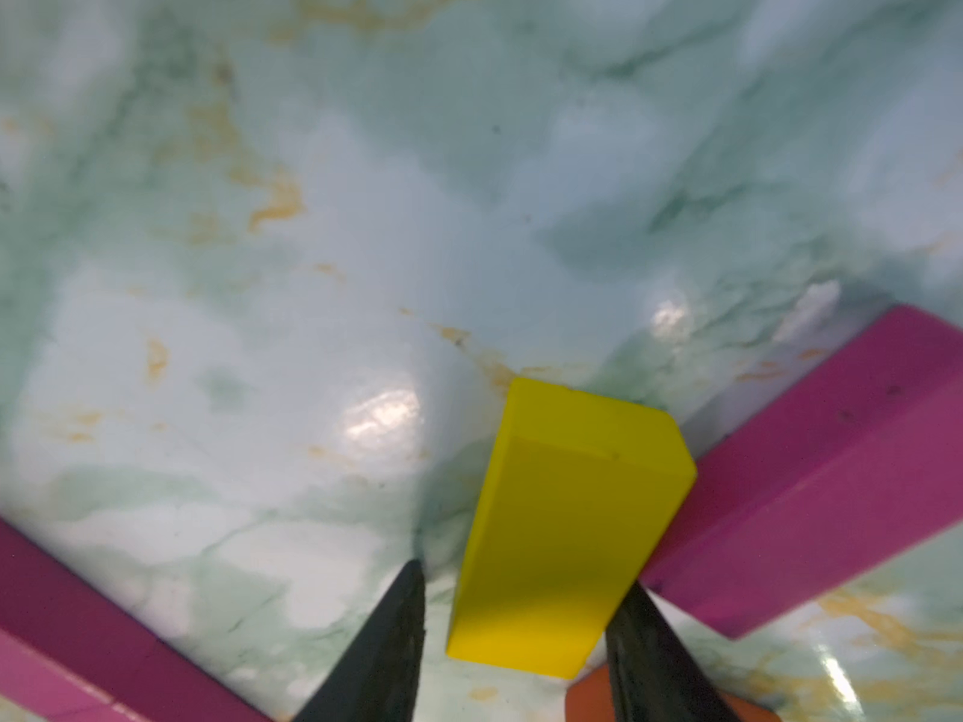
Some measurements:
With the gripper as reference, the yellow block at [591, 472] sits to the right.
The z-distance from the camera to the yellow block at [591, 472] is 62mm.
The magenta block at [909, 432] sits 80mm from the gripper's fingertips.
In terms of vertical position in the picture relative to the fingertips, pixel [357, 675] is further down.
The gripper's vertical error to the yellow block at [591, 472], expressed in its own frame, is 45mm up.
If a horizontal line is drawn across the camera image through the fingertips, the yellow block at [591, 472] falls above it.
